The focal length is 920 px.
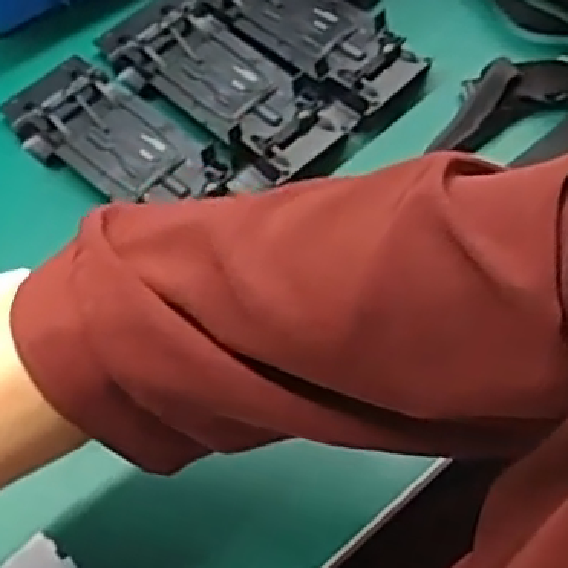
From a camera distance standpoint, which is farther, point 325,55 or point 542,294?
point 325,55

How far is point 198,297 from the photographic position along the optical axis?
13.51 inches

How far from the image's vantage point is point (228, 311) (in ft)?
1.114

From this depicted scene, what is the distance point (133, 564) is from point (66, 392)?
168mm

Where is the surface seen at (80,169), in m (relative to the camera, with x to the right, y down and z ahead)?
(-0.132, -0.074, 0.594)

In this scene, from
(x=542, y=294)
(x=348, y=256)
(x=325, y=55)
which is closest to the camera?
(x=542, y=294)

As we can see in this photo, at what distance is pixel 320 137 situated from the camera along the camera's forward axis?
1.959ft

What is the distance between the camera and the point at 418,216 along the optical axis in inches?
12.30

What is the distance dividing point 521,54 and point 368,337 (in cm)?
40.1

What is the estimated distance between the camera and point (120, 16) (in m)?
0.673

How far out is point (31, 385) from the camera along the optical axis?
1.153 feet

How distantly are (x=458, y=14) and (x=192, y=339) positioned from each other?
0.416 metres

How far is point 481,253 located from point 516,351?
33 mm

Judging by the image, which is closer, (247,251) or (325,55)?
(247,251)

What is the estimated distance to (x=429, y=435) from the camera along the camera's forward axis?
0.354 metres

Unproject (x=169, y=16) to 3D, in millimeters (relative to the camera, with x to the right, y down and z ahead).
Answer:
(-82, -189, 654)

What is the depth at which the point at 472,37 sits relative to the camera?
652 millimetres

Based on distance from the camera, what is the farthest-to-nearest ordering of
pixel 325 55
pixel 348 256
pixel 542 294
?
pixel 325 55 > pixel 348 256 > pixel 542 294

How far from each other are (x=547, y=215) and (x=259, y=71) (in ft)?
1.223

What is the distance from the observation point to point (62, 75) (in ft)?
2.073

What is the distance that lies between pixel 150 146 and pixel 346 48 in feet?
0.499

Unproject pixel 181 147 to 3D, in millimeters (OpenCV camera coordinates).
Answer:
(-66, -87, 592)

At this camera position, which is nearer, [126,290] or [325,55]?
[126,290]
